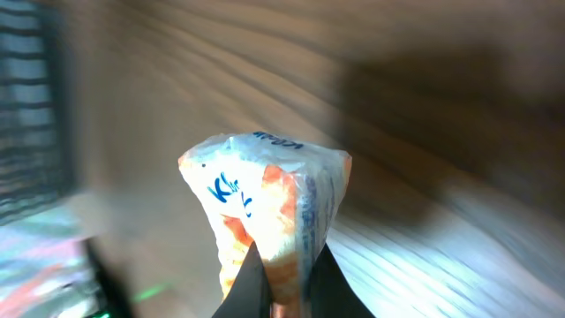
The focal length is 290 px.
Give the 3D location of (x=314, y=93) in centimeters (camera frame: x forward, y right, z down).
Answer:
(13.3, 1.6, -3.0)

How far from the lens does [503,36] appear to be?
0.083 meters

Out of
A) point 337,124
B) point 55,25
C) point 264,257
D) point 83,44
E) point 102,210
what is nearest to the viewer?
point 264,257

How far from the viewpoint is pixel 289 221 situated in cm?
6.8

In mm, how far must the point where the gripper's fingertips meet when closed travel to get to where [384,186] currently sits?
54

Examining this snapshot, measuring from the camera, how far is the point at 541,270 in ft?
0.284

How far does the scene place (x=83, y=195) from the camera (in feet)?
1.845

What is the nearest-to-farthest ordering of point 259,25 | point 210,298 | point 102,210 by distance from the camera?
point 259,25 → point 210,298 → point 102,210

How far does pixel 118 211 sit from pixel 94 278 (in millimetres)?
263

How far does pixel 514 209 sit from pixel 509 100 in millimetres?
34

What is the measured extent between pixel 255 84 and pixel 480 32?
0.105 m

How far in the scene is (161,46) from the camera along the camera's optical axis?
22.7cm

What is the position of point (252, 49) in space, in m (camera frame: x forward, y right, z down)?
(0.156, -0.015, -0.059)

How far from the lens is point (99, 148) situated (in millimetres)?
417

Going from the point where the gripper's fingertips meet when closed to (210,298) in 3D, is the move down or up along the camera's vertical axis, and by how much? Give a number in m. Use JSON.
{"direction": "down", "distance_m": 0.086}

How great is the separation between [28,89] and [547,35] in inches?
21.73

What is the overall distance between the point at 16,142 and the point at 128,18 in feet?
1.058

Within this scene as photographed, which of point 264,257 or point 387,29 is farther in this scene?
point 387,29

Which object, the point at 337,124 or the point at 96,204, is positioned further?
the point at 96,204

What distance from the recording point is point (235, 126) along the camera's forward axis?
17.9 centimetres

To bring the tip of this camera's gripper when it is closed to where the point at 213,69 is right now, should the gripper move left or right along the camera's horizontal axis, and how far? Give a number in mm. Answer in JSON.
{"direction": "left", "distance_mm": 43}

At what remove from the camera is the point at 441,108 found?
0.097 metres

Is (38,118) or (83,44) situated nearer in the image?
(83,44)

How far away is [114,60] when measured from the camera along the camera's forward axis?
1.008 feet

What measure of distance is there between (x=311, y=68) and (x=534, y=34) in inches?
3.06

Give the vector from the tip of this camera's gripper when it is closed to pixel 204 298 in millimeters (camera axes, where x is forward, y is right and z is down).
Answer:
(161, -68, 91)

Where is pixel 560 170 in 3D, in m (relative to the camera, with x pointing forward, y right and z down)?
(0.080, 0.079, 0.003)
